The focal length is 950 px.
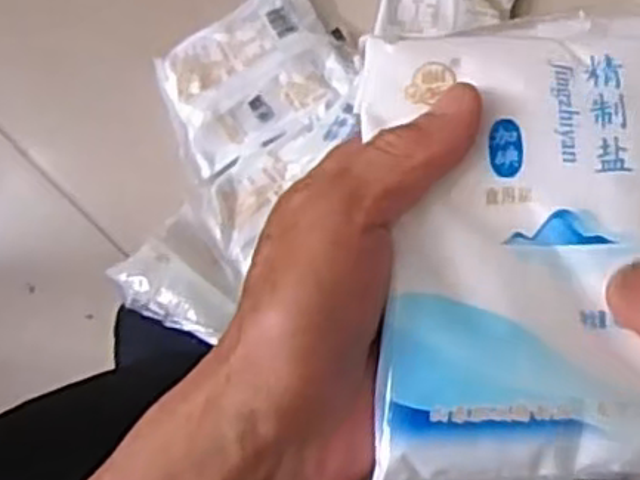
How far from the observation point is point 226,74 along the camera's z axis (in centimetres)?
80.5

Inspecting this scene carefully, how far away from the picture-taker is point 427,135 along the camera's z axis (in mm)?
290

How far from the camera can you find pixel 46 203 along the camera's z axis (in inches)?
33.58

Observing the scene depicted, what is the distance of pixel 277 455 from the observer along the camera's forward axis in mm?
277

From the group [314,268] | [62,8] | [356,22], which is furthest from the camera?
[62,8]

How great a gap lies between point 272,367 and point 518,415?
7.6 centimetres

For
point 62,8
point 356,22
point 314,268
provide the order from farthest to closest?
point 62,8
point 356,22
point 314,268

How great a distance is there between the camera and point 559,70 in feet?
1.007

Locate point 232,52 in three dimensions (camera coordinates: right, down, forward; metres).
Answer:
(-0.071, -0.156, 0.805)

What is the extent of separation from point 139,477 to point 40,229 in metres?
0.611

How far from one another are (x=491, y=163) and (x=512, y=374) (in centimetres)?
6.8

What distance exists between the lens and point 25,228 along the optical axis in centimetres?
85.5

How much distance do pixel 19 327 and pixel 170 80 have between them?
25.4 cm

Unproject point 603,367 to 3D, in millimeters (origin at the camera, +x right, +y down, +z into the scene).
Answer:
(87, 39, 284)

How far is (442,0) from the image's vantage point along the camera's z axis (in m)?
0.749

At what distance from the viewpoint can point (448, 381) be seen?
282 millimetres

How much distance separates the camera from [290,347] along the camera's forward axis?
272 mm

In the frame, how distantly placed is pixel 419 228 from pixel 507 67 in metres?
0.062

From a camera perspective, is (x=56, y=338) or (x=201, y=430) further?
(x=56, y=338)

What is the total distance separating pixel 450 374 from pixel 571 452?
0.151 ft

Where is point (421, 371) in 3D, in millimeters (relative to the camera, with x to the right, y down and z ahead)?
(31, 40, 284)

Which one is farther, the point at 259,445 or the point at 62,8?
the point at 62,8
